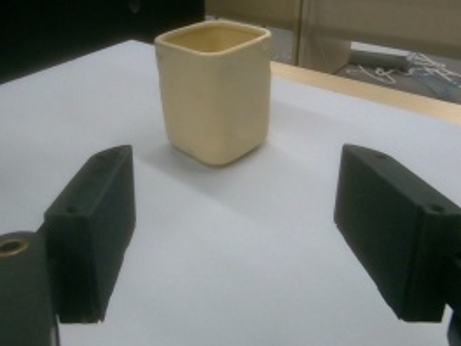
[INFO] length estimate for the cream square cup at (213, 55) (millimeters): 137
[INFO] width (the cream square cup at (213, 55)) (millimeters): 96
